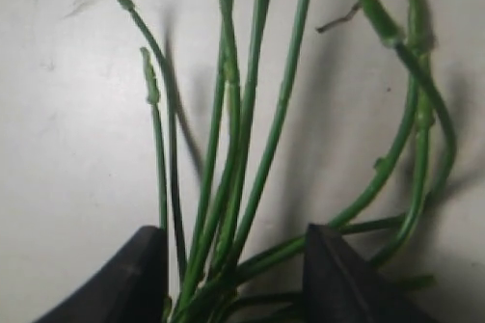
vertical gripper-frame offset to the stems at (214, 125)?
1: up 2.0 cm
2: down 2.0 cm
1
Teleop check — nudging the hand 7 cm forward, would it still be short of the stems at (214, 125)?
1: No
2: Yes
1
